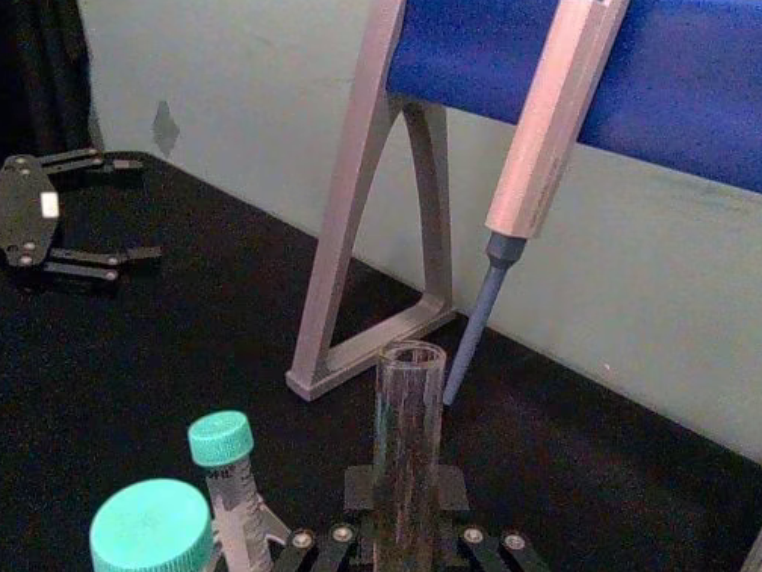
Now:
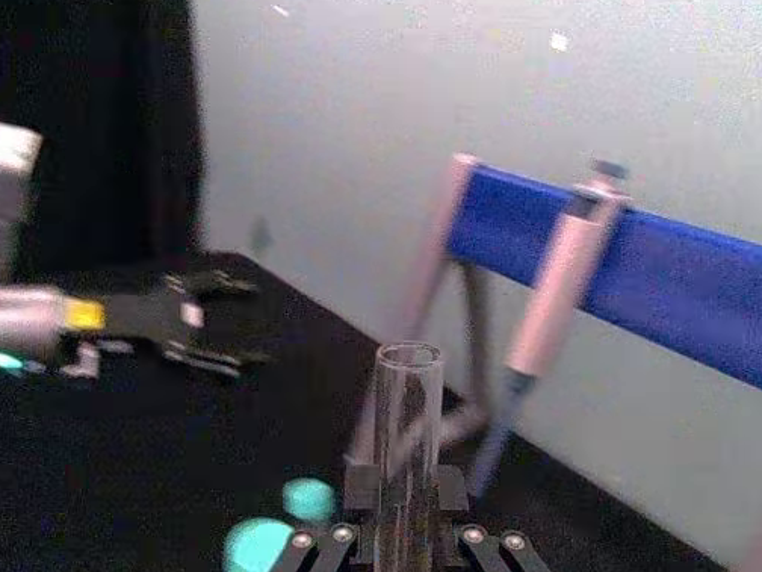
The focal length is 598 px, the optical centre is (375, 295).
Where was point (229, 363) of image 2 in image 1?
[101, 264]
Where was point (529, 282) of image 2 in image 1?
[506, 114]
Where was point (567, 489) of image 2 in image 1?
[552, 384]
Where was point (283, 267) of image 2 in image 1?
[196, 158]
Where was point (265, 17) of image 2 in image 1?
out of view
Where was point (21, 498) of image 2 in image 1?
out of view
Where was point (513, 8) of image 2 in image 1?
out of view
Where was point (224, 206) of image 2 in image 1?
[118, 93]
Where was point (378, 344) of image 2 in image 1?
[315, 237]
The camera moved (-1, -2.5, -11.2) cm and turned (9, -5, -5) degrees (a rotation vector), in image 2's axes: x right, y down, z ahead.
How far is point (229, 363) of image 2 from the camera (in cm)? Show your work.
Same point in image 1: (101, 264)
Lens distortion: small
Corrected for the turn = (101, 264) rotated by (-9, 5, 5) degrees = (161, 337)
Disparity in x = 161 - 229 = -68 px
Pixels from centre = 161 - 375 = -214 px
Depth = (focal length * move right - pixels from centre * move ahead) / disparity = (598 * (-1) - (-214) * (-11.2)) / (-68) = (-598 - 2396.8) / (-68) = -2994.8 / (-68) = 44.0 cm
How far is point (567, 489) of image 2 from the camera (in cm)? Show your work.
Same point in image 1: (552, 384)
Lens distortion: small
Corrected for the turn = (552, 384) rotated by (-9, 5, 5) degrees = (605, 506)
Disparity in x = 605 - 567 = 38 px
Pixels from centre = 605 - 375 = 230 px
Depth = (focal length * move right - pixels from centre * move ahead) / disparity = (598 * (-1) - 230 * (-11.2)) / 38 = (-598 - (-2576)) / 38 = 1978 / 38 = 52.1 cm
